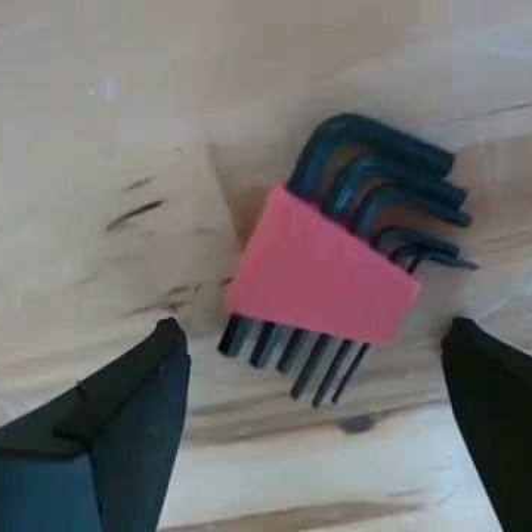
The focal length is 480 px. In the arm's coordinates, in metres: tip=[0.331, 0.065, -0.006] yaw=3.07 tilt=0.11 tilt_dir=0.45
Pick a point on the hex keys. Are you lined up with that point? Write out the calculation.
Hex keys: at (334, 274)
Going straight down, the gripper lands at: (332, 343)
Offset right in the image ≈ 0.000 m
Offset up in the image ≈ 0.020 m
Image right, in the arm's axes = (cos(yaw), sin(yaw)) = (cos(3.07), sin(3.07)) = (-0.997, 0.072)
Image up, in the arm's axes = (-sin(yaw), cos(yaw)) = (-0.072, -0.997)
Move = offset right × image right + offset up × image up = 0.000 × (-0.997, 0.072) + 0.020 × (-0.072, -0.997) = (-0.001, -0.020) m
New position = tip + move = (0.331, 0.065) + (-0.001, -0.020) = (0.330, 0.045) m
Length of the move = √((-0.001)² + (-0.020)²) = 0.02002 m
Lined up (within 0.02 m)? 0.02002 ≥ 0.02, so no
